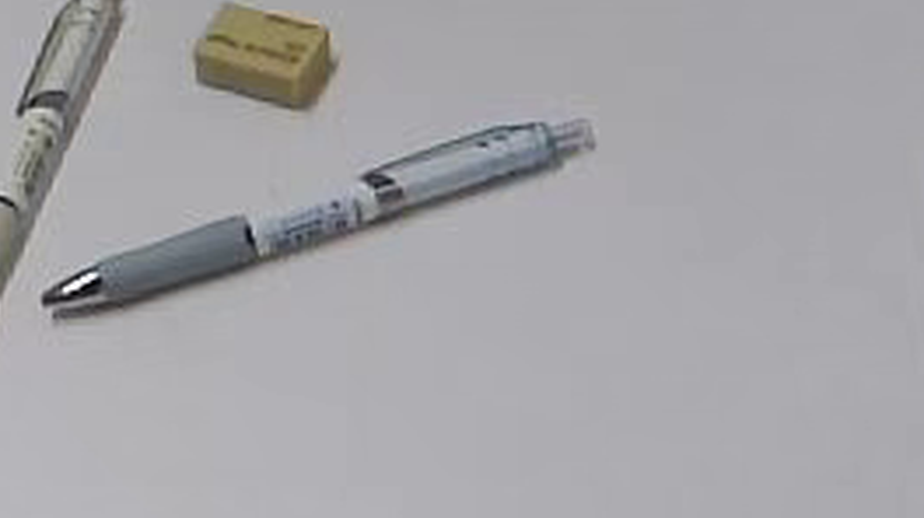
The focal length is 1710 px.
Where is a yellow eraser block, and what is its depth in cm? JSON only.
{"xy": [260, 54], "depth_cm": 44.9}
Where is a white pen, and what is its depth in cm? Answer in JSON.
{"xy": [82, 33], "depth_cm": 46.5}
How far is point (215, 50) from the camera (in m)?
0.452
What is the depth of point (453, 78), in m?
0.453
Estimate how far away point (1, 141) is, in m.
0.455
